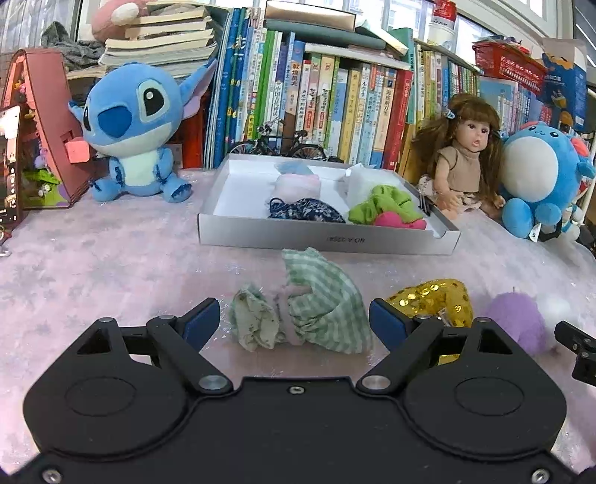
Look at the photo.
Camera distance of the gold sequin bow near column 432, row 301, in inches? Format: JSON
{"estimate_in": 7.3}
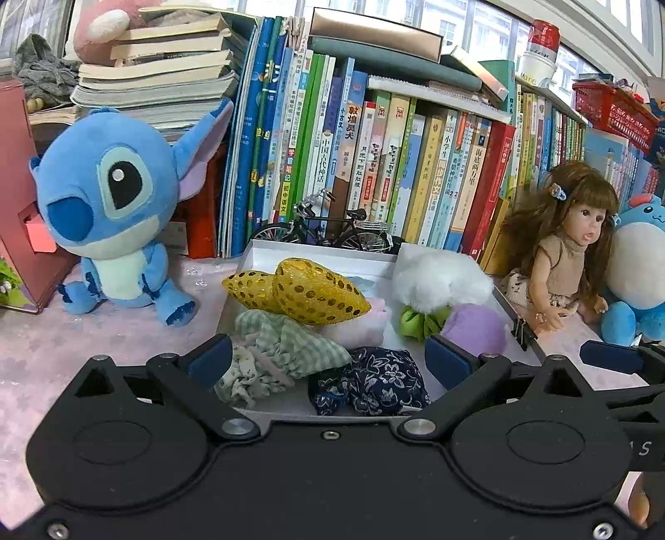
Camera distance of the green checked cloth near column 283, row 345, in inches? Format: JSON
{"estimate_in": 8.1}
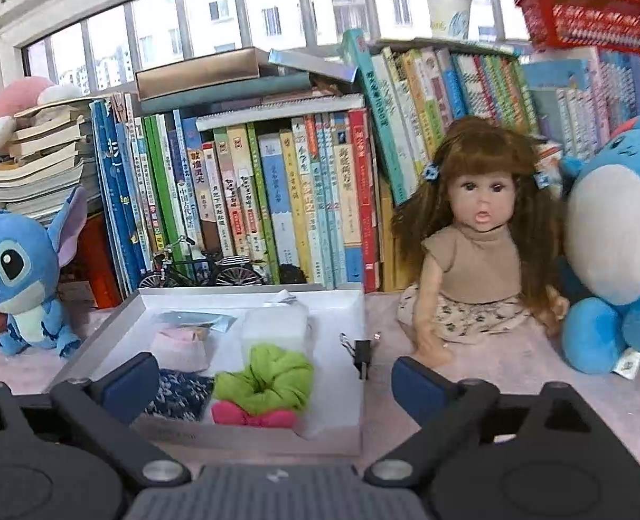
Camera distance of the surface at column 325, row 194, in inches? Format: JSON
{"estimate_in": 19.3}
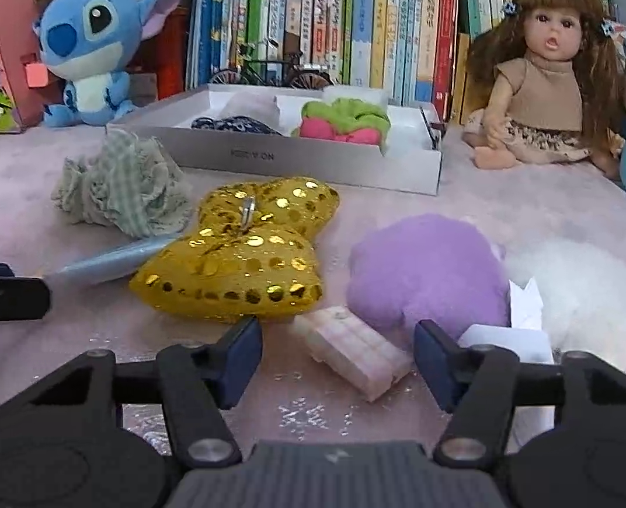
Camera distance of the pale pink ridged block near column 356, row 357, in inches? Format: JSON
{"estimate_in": 6.1}
